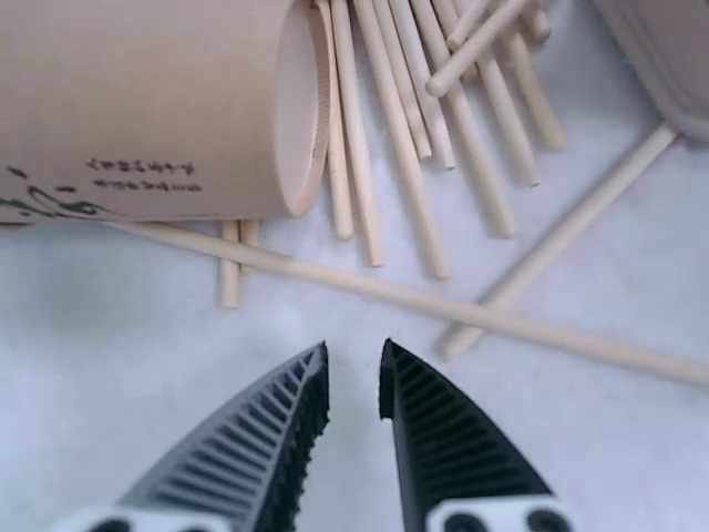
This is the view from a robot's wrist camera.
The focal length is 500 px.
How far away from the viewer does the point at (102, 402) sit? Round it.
18cm
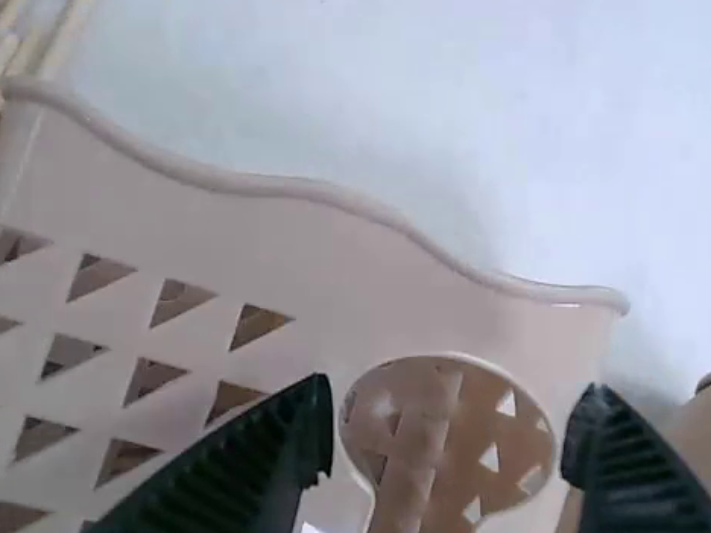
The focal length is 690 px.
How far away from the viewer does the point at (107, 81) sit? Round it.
22cm
